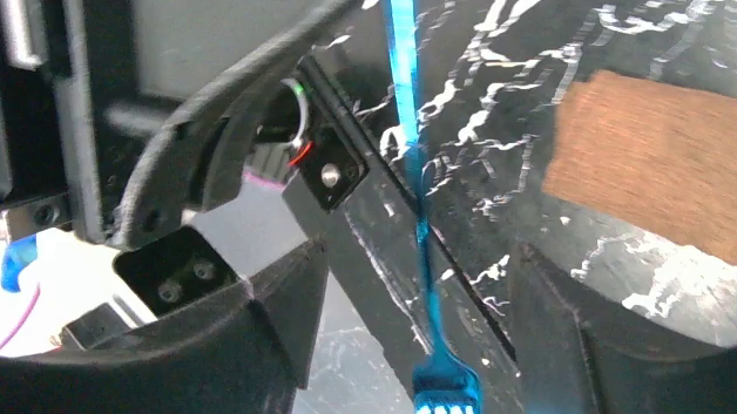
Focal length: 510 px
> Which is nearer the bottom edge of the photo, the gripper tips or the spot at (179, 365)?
the spot at (179, 365)
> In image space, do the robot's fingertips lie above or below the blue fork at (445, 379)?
above
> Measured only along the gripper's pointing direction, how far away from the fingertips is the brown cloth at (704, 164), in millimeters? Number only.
101
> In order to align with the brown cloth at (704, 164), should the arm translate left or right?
right
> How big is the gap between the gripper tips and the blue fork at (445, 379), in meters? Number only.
0.051
